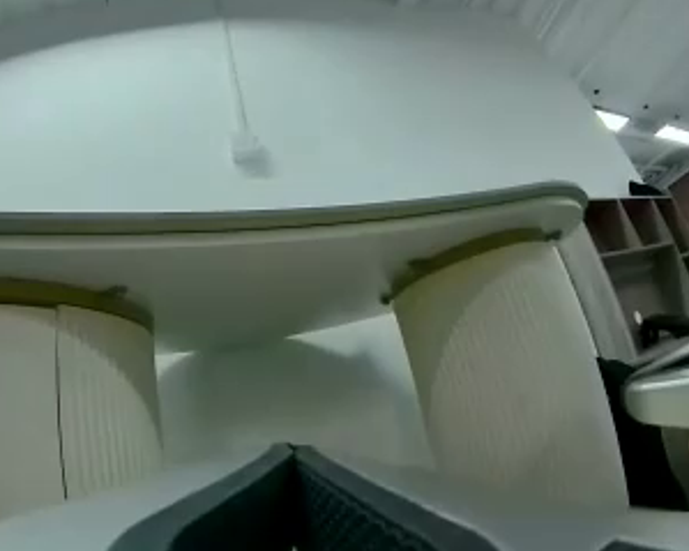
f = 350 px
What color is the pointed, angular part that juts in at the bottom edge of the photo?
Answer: Dark gray or black
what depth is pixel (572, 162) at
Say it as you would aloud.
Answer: one hundred thirty-two centimetres
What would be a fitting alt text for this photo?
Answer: A pale table with a rounded edge stands on thick ribbed supports against a white wall.
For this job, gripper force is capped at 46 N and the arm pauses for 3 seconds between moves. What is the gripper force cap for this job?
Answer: 46 N
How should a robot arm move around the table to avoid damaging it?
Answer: Move slowly and keep clear of the table's rounded edge and ribbed supports so nothing gets bumped or scratched.
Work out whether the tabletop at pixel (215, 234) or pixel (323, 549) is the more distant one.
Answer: the tabletop at pixel (215, 234)
